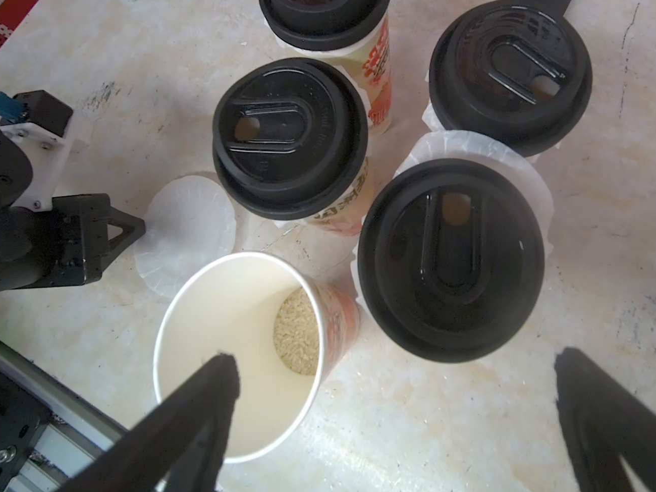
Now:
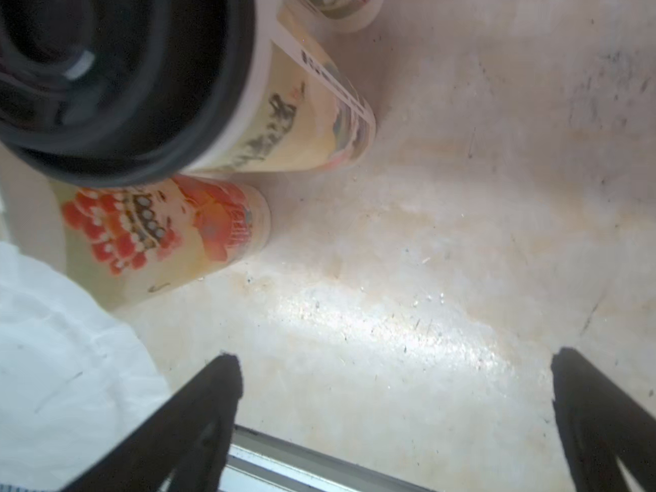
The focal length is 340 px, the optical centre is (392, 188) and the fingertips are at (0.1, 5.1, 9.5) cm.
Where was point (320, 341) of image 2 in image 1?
[373, 461]
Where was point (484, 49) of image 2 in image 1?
[562, 257]
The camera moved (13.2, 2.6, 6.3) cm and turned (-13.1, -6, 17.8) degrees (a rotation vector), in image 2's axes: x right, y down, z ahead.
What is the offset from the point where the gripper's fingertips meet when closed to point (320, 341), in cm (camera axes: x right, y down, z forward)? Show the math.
Same point in image 1: (373, 461)
Lens distortion: small
Corrected for the turn = (373, 461) rotated by (13.1, 6, -17.8) degrees = (471, 343)
Parallax in x = 471 − 320 = 151 px
Pixels from centre = 471 − 392 = 79 px
Depth = (focal length × move right − pixels from centre × move ahead) ÷ parallax = (340 × 13.2 − 79 × 6.3) ÷ 151 = (4488 − 497.7) ÷ 151 = 3990.3 ÷ 151 = 26.4 cm
Right of the camera ≈ -5.6 cm
Down from the camera ≈ 11.1 cm
Offset = (right, down, depth) − fingertips = (-5.6, 11.1, 26.4) − (0.1, 5.1, 9.5) = (-5.7, 6.0, 16.9) cm
Would closing now pinch that exact spot? no
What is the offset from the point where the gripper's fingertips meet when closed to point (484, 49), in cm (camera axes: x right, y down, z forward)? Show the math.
Same point in image 1: (562, 257)
Lens distortion: small
Corrected for the turn = (562, 257) rotated by (13.1, 6, -17.8) degrees = (610, 117)
Parallax in x = 610 − 484 = 126 px
Pixels from centre = 610 − 392 = 218 px
Depth = (focal length × move right − pixels from centre × move ahead) ÷ parallax = (340 × 13.2 − 218 × 6.3) ÷ 126 = (4488 − 1373.4) ÷ 126 = 3114.6 ÷ 126 = 24.7 cm
Right of the camera ≈ 6.7 cm
Down from the camera ≈ -9.5 cm
Offset = (right, down, depth) − fingertips = (6.7, -9.5, 24.7) − (0.1, 5.1, 9.5) = (6.6, -14.6, 15.2) cm
Would closing now pinch that exact spot? no
